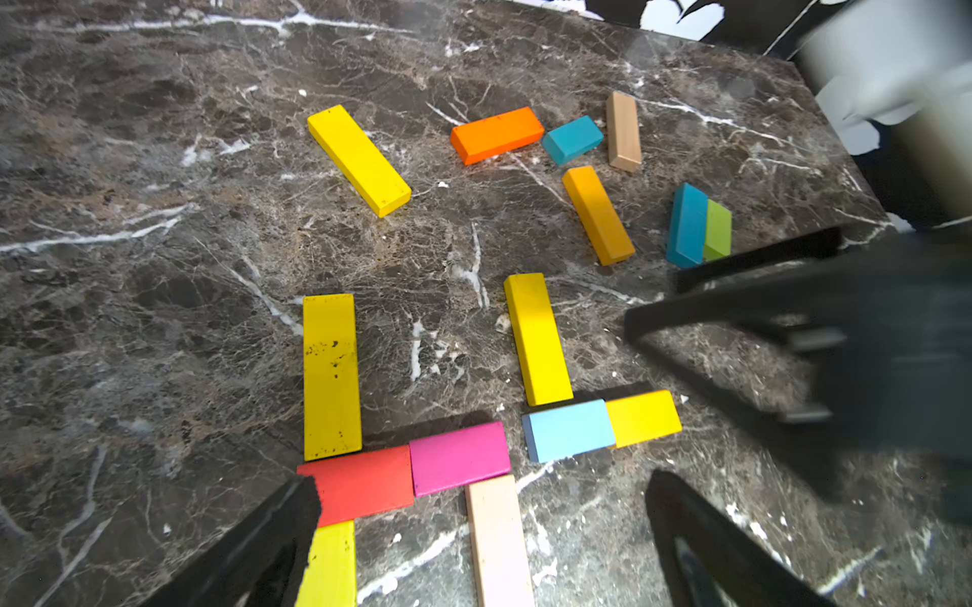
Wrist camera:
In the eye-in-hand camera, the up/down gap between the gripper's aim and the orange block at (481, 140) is 7 centimeters up.
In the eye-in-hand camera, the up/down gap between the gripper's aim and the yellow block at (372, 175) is 5 centimeters up.
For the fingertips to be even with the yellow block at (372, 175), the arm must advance 21 centimeters.
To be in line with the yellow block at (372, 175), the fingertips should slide 8 centimeters left.
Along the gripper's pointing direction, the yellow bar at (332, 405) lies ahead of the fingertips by 9 centimeters.
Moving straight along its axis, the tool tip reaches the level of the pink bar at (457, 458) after 8 centimeters.
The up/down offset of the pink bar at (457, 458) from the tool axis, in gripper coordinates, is 9 centimeters down.
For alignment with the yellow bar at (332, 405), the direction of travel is left.
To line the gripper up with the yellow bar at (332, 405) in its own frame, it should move 8 centimeters left and 5 centimeters down.
